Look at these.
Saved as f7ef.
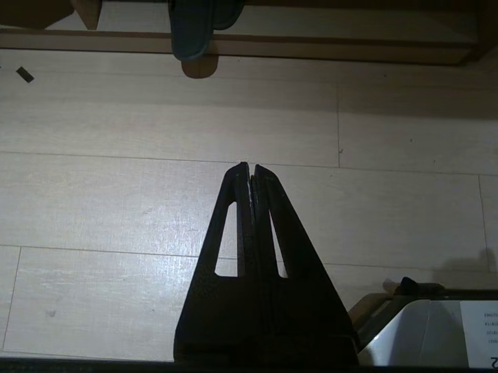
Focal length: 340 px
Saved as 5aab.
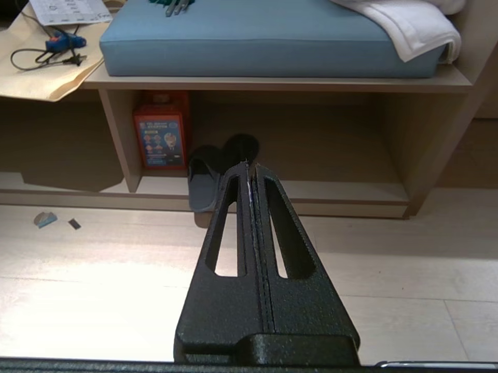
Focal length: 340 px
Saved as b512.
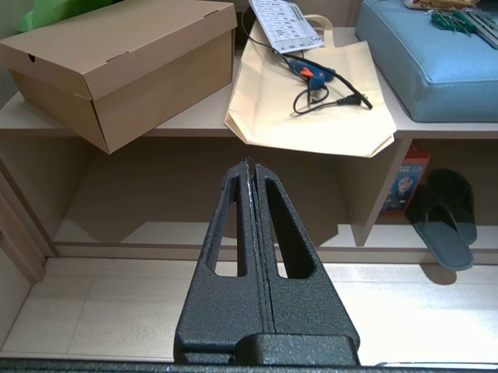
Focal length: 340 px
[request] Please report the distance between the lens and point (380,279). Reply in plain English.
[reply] The range from the camera to point (380,279) is 35.6 inches.
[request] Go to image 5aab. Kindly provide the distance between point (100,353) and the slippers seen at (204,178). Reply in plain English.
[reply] Going straight from point (100,353) to the slippers seen at (204,178) covers 20.7 inches.
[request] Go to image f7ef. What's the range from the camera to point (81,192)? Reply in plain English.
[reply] The scene depth at point (81,192) is 27.0 inches.
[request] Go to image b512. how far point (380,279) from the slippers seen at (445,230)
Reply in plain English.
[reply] The distance separating point (380,279) and the slippers seen at (445,230) is roughly 8.0 inches.
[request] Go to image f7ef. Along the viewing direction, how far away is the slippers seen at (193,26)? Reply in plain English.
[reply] The camera sees the slippers seen at (193,26) at a depth of 26.8 inches.
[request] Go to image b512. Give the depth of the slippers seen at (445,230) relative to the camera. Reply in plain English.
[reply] From the lens, the slippers seen at (445,230) are about 35.5 inches away.
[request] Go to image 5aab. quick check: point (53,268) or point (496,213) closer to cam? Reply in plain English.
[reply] Checking point (53,268) against point (496,213), the one with less depth is point (53,268).
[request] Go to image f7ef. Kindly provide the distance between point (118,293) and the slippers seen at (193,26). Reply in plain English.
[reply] The 3D distance between point (118,293) and the slippers seen at (193,26) comes to 22.0 inches.
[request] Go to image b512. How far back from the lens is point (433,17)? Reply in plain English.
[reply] From where the picture was taken, point (433,17) is about 28.6 inches away.
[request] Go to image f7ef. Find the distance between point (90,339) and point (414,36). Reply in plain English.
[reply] The distance from point (90,339) to point (414,36) is 34.9 inches.
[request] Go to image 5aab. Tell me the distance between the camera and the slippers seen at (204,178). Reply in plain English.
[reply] The distance from the camera to the slippers seen at (204,178) is 39.4 inches.
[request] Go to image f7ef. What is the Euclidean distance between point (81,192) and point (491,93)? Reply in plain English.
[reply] Between point (81,192) and point (491,93), the distance is 36.0 inches.
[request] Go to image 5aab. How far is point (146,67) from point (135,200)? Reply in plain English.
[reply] A string stretched from point (146,67) to point (135,200) would measure 16.5 inches.
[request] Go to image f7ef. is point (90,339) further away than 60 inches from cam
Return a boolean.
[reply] False
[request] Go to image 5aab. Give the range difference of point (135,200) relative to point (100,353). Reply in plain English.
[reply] The front-to-back separation from point (100,353) back to point (135,200) is 11.1 inches.
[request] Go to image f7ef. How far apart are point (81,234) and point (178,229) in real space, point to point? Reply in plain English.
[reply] Taking depth into account, point (81,234) and point (178,229) are 7.9 inches apart.
